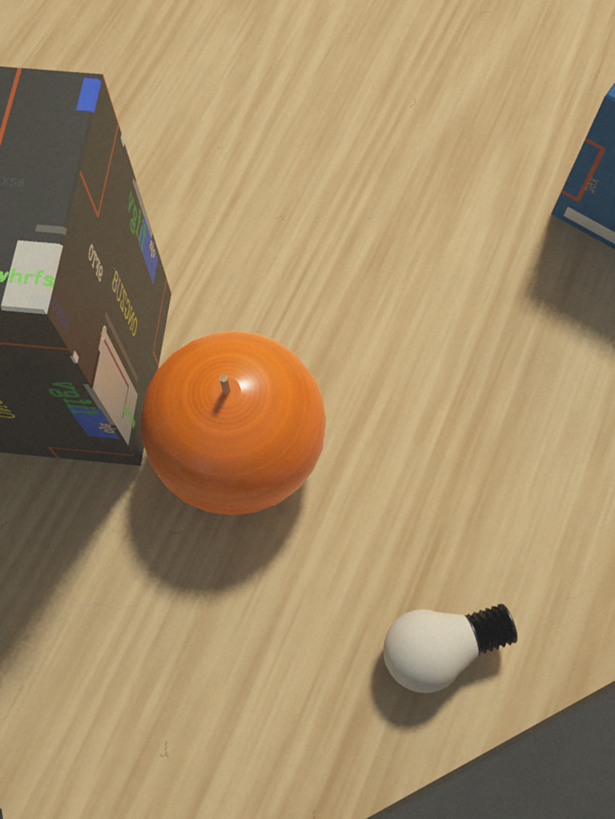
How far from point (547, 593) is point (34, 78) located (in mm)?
231

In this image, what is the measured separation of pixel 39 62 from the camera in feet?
1.268

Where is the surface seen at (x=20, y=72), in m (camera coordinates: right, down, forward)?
(-0.077, -0.090, 0.229)

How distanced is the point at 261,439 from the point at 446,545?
0.282 feet

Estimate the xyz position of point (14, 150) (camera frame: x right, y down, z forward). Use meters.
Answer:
(-0.075, -0.067, 0.220)

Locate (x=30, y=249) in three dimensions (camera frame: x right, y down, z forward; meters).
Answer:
(-0.068, -0.039, 0.209)

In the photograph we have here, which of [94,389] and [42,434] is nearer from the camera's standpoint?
[94,389]

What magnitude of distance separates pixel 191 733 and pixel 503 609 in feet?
0.364

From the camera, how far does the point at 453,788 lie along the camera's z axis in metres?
0.258

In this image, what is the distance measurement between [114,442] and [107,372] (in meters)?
0.040

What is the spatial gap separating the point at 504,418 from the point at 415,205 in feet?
0.328

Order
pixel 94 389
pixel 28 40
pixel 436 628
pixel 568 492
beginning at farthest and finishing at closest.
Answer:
pixel 28 40
pixel 568 492
pixel 436 628
pixel 94 389

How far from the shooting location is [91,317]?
0.239m

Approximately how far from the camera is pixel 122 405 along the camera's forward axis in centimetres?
28.2

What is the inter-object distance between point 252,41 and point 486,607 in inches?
10.58

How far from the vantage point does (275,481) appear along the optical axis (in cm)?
27.2

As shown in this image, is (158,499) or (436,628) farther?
(158,499)

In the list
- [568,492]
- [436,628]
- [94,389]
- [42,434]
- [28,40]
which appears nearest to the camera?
[94,389]

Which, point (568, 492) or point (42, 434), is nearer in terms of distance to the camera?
point (42, 434)

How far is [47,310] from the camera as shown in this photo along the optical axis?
0.670 ft

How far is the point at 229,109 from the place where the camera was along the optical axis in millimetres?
377

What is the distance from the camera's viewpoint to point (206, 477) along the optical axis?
0.876 ft

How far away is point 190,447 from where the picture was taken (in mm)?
265
